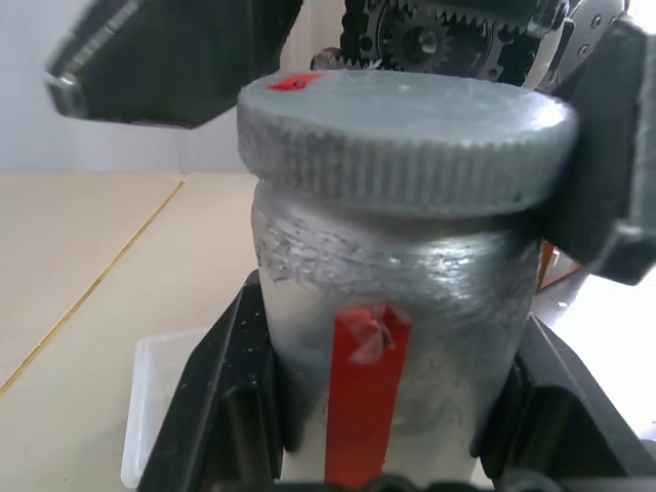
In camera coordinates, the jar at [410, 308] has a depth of 2.1 inches.
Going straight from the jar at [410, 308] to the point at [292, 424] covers 1.3 inches.
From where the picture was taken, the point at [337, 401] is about 2.3 inches away.
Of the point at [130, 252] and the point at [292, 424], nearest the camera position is the point at [292, 424].
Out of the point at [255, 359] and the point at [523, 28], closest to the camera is the point at [255, 359].
